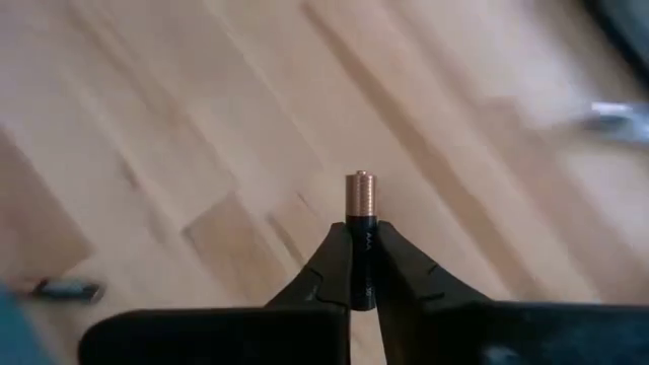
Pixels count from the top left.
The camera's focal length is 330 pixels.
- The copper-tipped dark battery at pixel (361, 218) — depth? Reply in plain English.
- Around 9.9 centimetres.
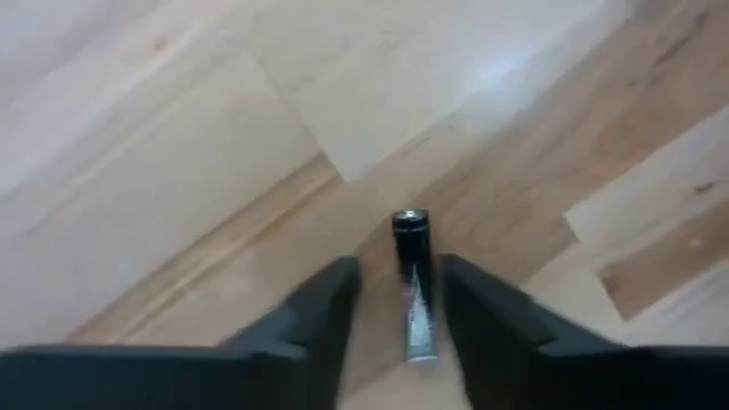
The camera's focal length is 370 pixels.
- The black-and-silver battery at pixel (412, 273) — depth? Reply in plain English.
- Around 9.7 centimetres.
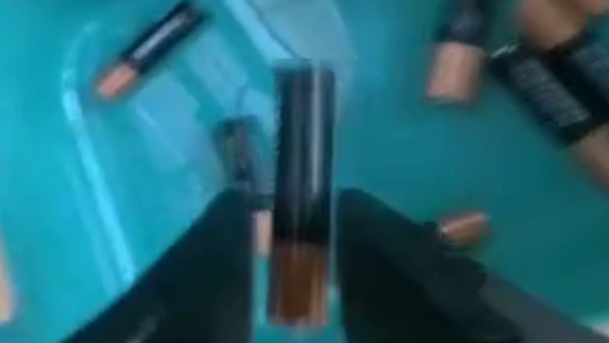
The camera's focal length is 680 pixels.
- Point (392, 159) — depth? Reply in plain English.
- Around 21.5 centimetres.
